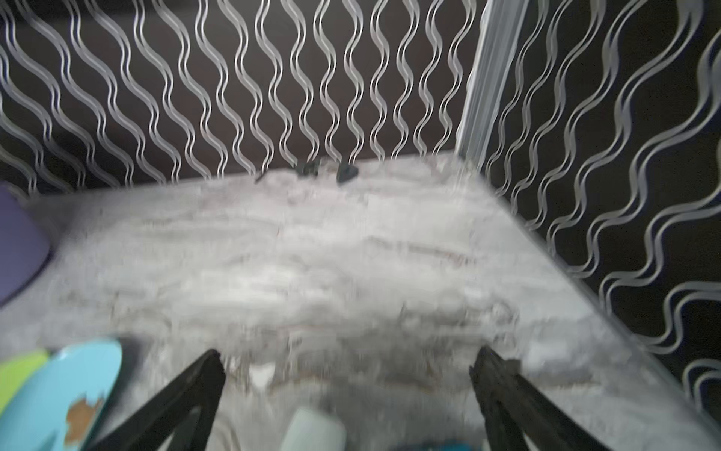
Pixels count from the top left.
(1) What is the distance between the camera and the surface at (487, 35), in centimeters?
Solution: Roughly 37.9 centimeters
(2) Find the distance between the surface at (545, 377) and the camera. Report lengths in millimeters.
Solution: Roughly 193 millimeters
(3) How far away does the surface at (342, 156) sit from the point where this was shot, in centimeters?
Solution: Roughly 48.0 centimeters
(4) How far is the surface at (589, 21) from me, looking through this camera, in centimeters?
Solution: Roughly 25.8 centimeters
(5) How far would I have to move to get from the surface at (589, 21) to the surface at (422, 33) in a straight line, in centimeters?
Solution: Roughly 20.1 centimeters
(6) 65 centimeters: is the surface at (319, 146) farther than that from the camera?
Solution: No
